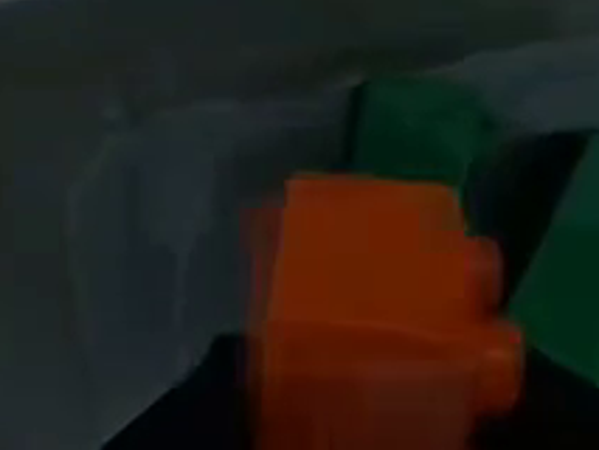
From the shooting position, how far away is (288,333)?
85 millimetres

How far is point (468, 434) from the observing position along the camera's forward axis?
86 mm

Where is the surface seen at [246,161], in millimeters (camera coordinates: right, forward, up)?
(-11, 182, 13)

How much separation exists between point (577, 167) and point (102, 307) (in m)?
0.10

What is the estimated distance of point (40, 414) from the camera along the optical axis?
16.6 cm

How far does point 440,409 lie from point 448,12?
0.266 ft

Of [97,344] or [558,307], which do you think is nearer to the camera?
[558,307]

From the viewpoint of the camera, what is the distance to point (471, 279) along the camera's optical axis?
3.70 inches

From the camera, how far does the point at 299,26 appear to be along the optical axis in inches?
5.52

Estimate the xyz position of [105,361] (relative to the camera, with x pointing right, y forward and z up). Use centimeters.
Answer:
(-3.9, 18.4, -2.8)

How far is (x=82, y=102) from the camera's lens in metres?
0.17

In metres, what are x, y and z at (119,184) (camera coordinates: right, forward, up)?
(-0.036, 0.183, 0.008)

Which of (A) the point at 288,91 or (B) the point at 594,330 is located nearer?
(B) the point at 594,330

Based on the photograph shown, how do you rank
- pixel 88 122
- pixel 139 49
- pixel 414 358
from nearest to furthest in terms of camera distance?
1. pixel 414 358
2. pixel 139 49
3. pixel 88 122

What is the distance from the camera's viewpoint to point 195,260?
0.18 metres

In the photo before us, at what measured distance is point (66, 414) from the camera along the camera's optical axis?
0.579ft

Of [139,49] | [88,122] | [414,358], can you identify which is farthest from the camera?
[88,122]

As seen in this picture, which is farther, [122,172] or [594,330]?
[122,172]

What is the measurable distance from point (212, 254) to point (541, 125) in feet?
0.23

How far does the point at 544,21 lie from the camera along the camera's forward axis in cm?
16.2

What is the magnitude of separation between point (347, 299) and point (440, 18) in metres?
0.07

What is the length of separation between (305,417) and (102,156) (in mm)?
109
